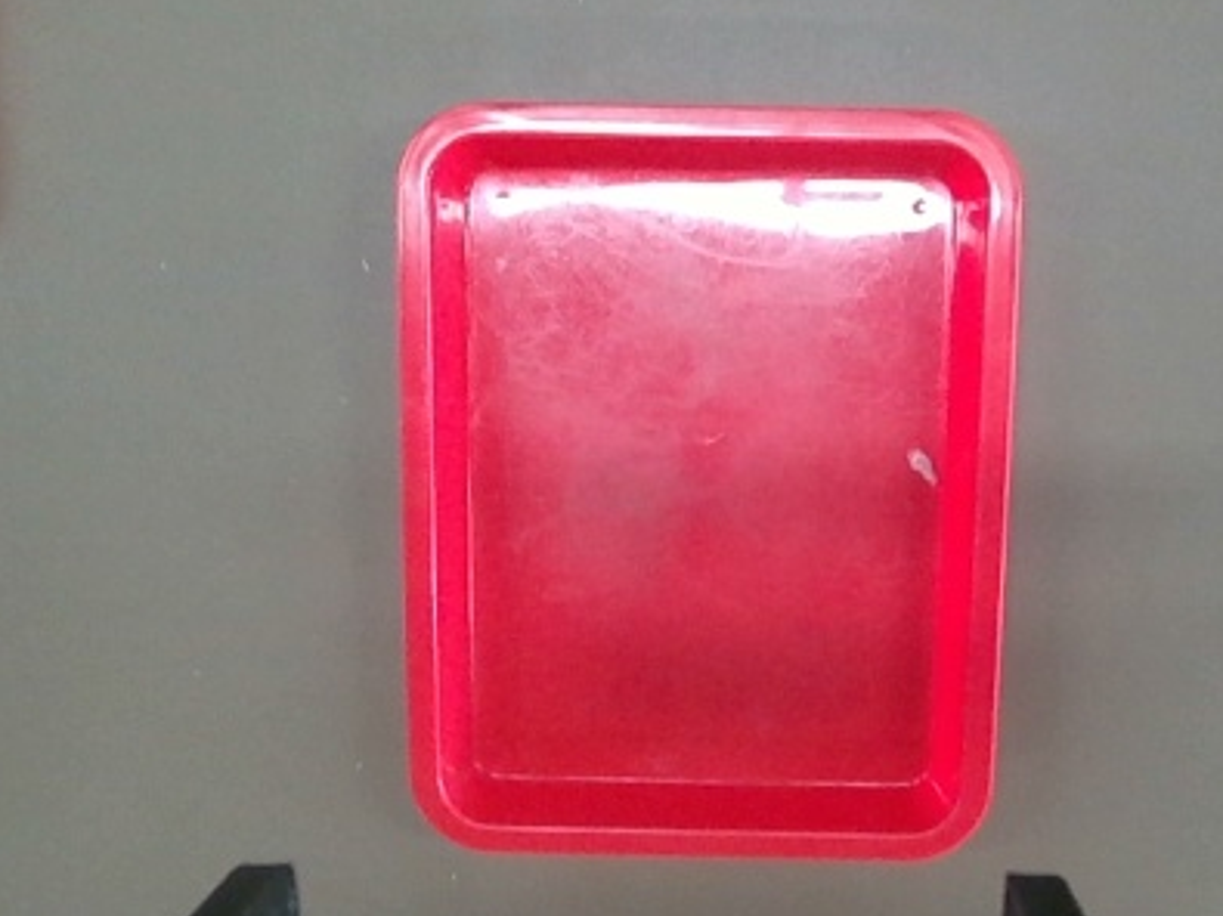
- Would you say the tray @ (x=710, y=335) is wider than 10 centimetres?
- yes
